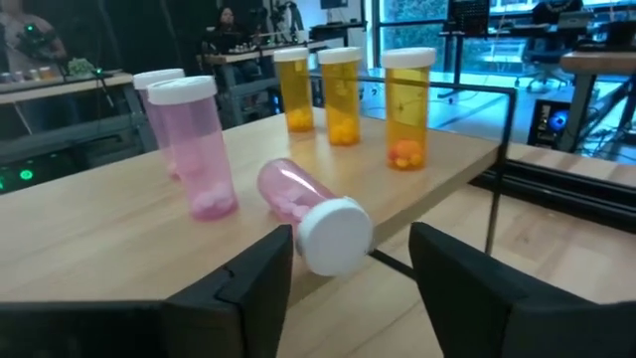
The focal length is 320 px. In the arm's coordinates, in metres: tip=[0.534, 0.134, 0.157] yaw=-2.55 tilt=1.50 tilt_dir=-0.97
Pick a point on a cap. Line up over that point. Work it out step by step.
Cap: at (334, 239)
Spot straight below the gripper: (351, 238)
Offset right in the image ≈ -0.006 m
Offset up in the image ≈ -0.002 m
Image right, in the arm's axes = (cos(yaw), sin(yaw)) = (cos(-2.55), sin(-2.55)) = (-0.830, -0.558)
Image up, in the arm's axes = (-sin(yaw), cos(yaw)) = (0.558, -0.830)
Move = offset right × image right + offset up × image up = -0.006 × (-0.830, -0.558) + (-0.002) × (0.558, -0.830) = (0.004, 0.005) m
Goal = tip + move = (0.534, 0.134) + (0.004, 0.005) = (0.538, 0.139) m
Distance to move = √(0.004² + 0.005²) = 0.006 m
Already lined up (within 0.02 m)? 0.006 < 0.02, so yes
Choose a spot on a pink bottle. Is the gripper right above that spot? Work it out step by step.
Pink bottle: at (330, 220)
Spot straight below the gripper: (351, 238)
Offset right in the image ≈ -0.007 m
Offset up in the image ≈ -0.001 m
Image right, in the arm's axes = (cos(yaw), sin(yaw)) = (cos(-2.55), sin(-2.55)) = (-0.830, -0.558)
Image up, in the arm's axes = (-sin(yaw), cos(yaw)) = (0.558, -0.830)
Move = offset right × image right + offset up × image up = -0.007 × (-0.830, -0.558) + (-0.001) × (0.558, -0.830) = (0.005, 0.005) m
Goal = tip + move = (0.534, 0.134) + (0.005, 0.005) = (0.539, 0.139) m
Distance to move = √(0.005² + 0.005²) = 0.007 m
Lined up (within 0.02 m)? 0.007 < 0.02, so yes
